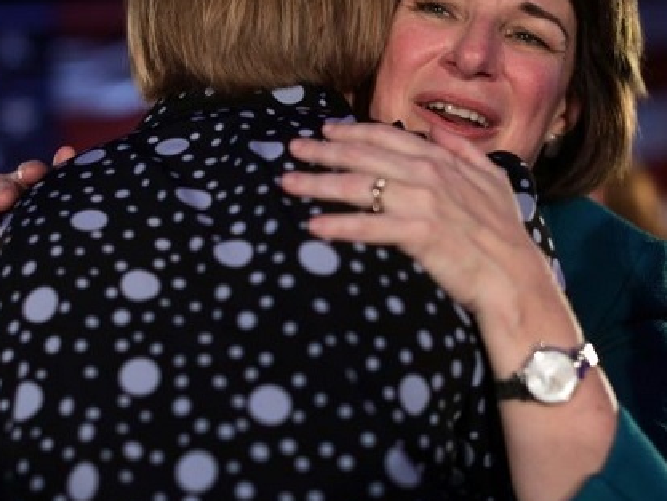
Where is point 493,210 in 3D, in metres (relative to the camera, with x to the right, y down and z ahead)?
(0.15, -0.04, 1.58)

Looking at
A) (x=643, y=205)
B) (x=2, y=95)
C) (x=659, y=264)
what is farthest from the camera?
(x=2, y=95)

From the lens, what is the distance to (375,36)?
1593 mm

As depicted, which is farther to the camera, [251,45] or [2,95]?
[2,95]

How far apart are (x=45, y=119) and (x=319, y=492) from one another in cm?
556

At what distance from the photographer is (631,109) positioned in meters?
2.46

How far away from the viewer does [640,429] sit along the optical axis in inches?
69.4

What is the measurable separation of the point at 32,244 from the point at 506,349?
42 centimetres

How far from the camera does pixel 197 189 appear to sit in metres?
1.49

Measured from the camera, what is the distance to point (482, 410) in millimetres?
1527

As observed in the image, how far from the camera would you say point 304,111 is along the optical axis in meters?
1.57

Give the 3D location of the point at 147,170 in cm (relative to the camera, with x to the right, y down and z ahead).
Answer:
(-16, -7, 151)

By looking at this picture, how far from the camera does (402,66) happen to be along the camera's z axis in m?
2.25

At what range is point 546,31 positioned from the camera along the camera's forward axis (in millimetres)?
2309

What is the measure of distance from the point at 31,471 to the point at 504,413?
0.42 meters

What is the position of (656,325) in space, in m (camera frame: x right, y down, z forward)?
(0.38, 0.09, 2.05)

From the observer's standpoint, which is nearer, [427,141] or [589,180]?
[427,141]

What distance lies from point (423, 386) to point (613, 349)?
66 cm

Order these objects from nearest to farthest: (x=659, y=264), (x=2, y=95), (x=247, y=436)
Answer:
1. (x=247, y=436)
2. (x=659, y=264)
3. (x=2, y=95)

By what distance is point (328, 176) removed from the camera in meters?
1.50

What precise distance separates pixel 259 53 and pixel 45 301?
30cm

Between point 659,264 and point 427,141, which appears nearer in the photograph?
point 427,141

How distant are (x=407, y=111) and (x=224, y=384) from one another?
961 mm
